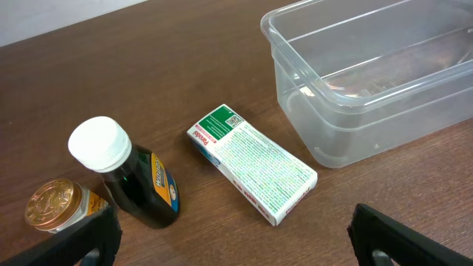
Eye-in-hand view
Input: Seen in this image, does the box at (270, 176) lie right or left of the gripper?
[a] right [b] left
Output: [a] right
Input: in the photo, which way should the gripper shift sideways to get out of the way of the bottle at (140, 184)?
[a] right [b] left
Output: [a] right
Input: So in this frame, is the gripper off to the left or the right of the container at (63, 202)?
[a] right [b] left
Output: [a] right
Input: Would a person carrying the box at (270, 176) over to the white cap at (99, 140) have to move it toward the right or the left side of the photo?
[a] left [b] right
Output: [a] left
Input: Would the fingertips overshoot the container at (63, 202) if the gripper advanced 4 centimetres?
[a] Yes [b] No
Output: [b] No
